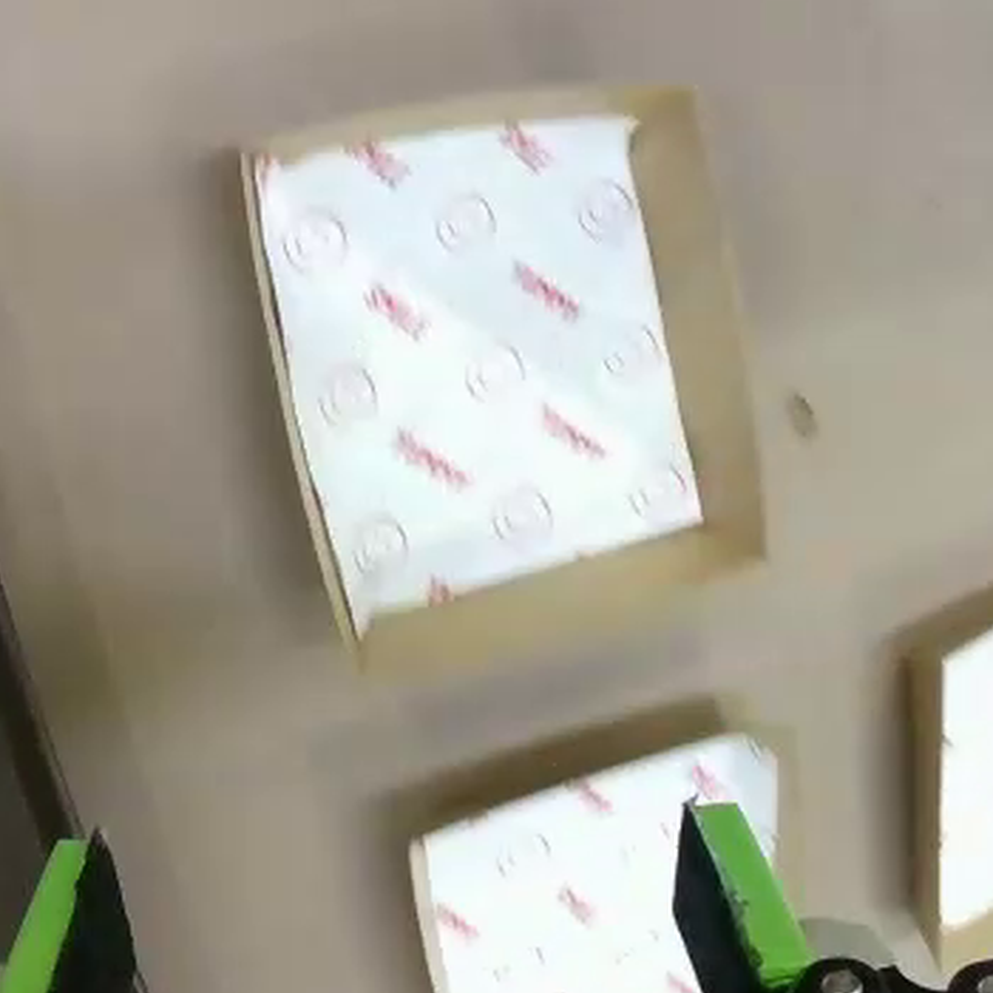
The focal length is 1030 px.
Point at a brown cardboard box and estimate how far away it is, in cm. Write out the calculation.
Position in the image: (597, 591)
Endpoints: (459, 102), (570, 635)
Apparent size = √((570 - 459)² + (635 - 102)²) = 544 px
True size ≈ 15.9 cm
Depth = focal length × true size / apparent size = 1030 × 15.9 / 544 = 30.1 cm
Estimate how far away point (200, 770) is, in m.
0.30
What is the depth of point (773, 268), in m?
0.32
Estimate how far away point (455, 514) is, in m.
0.31
